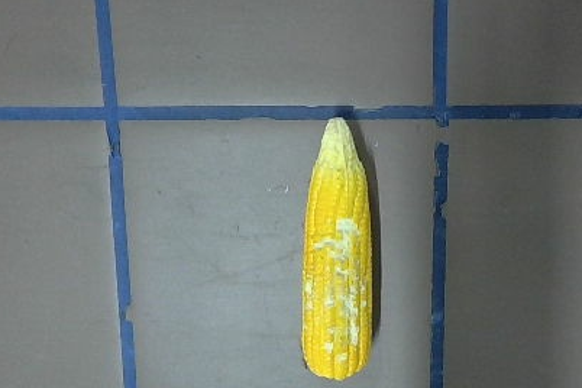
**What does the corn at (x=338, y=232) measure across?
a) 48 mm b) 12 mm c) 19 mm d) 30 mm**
a) 48 mm

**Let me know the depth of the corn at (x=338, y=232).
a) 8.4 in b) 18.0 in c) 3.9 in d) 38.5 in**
b) 18.0 in

